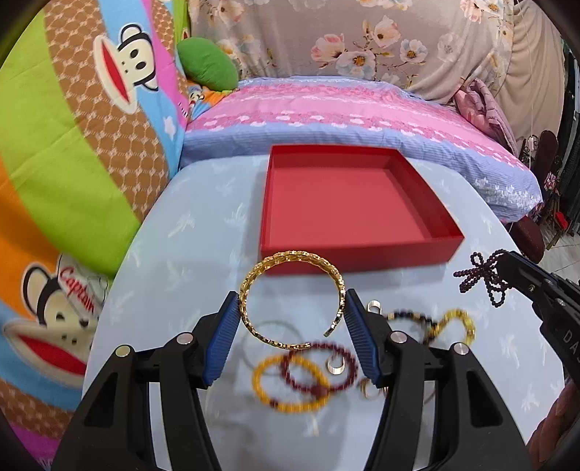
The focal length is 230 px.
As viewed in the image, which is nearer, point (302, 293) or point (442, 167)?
point (302, 293)

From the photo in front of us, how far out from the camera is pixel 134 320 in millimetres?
201

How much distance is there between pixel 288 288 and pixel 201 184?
0.868 ft

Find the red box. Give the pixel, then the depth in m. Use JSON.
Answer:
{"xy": [363, 250], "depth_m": 0.216}

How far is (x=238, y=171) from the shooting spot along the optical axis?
411mm

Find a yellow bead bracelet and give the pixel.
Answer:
[286, 385]

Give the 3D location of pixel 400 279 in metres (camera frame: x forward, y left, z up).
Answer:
(0.238, -0.129, -0.052)

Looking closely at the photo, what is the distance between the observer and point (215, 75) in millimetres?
702

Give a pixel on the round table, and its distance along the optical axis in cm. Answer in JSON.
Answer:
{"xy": [201, 231], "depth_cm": 29.9}

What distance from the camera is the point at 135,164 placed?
302 mm

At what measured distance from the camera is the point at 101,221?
0.783 feet

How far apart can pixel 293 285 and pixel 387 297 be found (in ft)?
0.346

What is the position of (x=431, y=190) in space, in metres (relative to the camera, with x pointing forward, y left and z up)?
(0.280, -0.208, 0.066)

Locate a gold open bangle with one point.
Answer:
[290, 255]

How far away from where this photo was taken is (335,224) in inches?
11.92

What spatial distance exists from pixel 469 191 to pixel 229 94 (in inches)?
36.05

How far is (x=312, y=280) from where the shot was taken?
244 millimetres

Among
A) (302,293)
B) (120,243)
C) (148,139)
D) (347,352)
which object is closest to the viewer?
(347,352)

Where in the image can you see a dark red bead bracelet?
[319, 367]

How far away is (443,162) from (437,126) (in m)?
0.264

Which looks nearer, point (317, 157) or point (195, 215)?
point (195, 215)

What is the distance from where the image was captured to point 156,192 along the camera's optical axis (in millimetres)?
368
